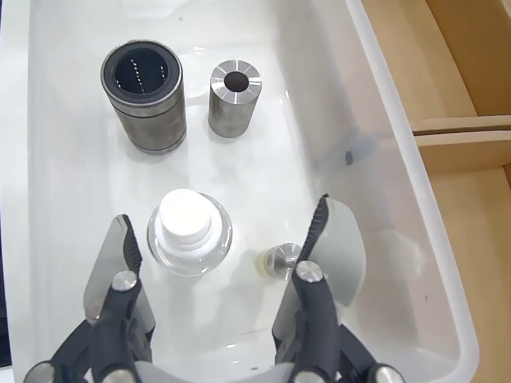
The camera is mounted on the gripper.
Input: Judging by the image, how wide do you think the steel cylinder @ (142, 77) is, in centimetres? A rough figure will do. Digits only.
Output: 5
Input: please estimate depth for the steel cylinder @ (142, 77)
(in centimetres) A rough figure will do. Digits only.
Output: 19
